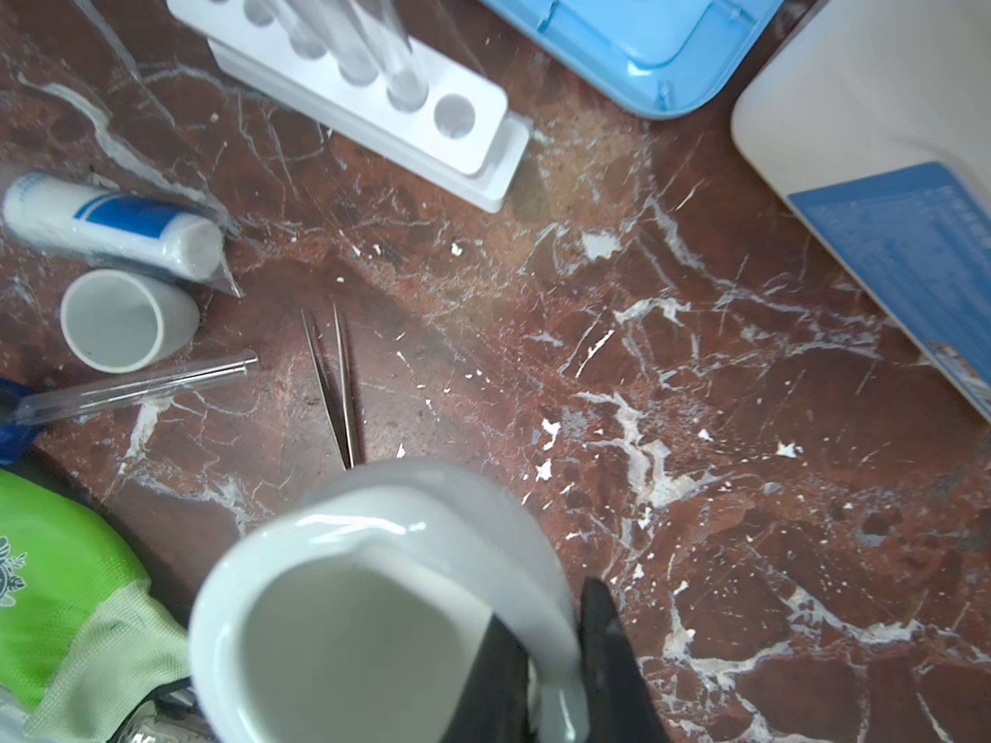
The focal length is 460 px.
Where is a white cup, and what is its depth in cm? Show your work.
Pixel: (122, 320)
Opposite edges: (112, 374), (142, 276)
Span in pixels = √((142 − 112)² + (374 − 276)²) = 102 px
Actual span ≈ 4.7 cm
Distance = focal length × actual span / span in pixels = 460 × 4.7 / 102 = 21.2 cm
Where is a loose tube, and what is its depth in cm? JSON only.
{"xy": [136, 389], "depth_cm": 25.2}
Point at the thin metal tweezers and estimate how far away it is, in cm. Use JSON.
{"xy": [337, 385], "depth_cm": 25.9}
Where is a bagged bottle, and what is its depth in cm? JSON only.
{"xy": [109, 225], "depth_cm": 21.5}
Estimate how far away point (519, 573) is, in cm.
7.1
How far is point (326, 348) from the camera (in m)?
0.256
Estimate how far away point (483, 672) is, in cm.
6.9
